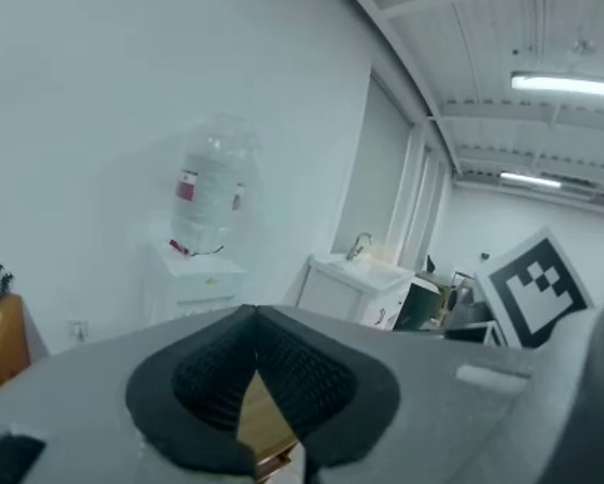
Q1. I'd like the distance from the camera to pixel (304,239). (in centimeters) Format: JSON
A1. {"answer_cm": 152.1}

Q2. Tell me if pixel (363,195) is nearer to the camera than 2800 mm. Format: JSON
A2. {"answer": true}

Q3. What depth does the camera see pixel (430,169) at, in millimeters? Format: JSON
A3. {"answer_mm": 3723}

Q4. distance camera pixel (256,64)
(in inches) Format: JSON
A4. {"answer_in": 34.5}

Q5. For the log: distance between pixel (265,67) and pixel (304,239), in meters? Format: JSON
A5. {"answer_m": 1.064}

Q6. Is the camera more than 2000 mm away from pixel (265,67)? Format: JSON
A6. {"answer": false}

